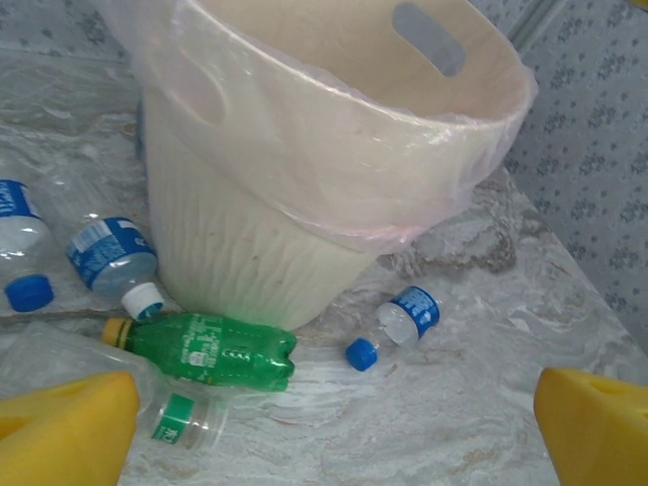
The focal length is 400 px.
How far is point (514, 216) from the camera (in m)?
0.725
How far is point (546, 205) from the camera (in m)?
0.834
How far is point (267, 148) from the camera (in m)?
0.195
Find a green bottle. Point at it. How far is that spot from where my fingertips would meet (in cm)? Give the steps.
Where the fingertips would meet: at (334, 393), depth ≈ 9.3 cm
Green bottle: at (210, 349), depth ≈ 32.6 cm
Forward = object depth − fingertip depth = 32.6 − 9.3 = 23.3 cm
Right of the fingertips ≈ -9.9 cm
Down from the fingertips ≈ 5.2 cm
Straight-line distance = √(forward² + right² + down²) = √(23.3² + (-9.9)² + 5.2²) = 25.8 cm
